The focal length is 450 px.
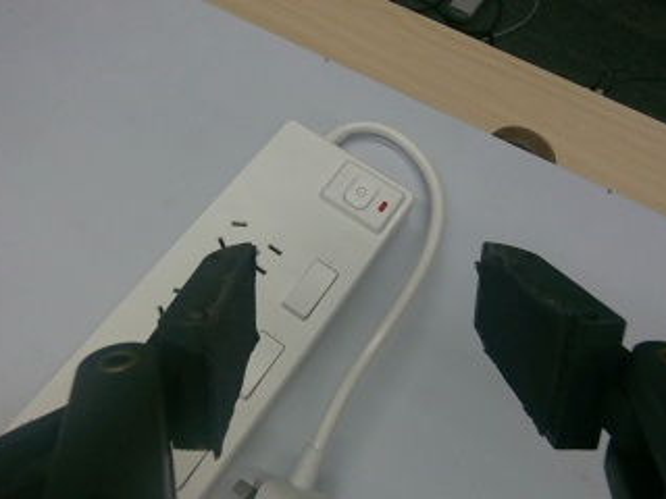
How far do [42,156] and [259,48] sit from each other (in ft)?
0.505

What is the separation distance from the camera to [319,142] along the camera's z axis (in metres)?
0.253

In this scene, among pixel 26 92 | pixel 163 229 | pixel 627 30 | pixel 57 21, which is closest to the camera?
pixel 163 229

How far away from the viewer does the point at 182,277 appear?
0.218 metres

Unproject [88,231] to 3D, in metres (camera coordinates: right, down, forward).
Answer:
(-0.137, -0.010, 0.250)

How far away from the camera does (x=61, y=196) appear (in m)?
0.258

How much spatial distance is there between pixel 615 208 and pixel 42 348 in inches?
12.93

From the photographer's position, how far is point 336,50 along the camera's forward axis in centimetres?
33.9

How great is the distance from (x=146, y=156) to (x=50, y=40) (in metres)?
0.119

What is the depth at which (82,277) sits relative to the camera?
240 millimetres

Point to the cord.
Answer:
(415, 287)

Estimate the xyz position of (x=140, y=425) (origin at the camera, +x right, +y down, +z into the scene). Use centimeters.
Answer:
(-2.4, 2.2, 5.5)

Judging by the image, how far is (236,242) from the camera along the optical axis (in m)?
0.227

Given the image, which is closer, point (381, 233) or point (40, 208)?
point (381, 233)

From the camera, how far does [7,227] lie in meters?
0.248

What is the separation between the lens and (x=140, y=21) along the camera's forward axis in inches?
12.25

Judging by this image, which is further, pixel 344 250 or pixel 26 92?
pixel 26 92
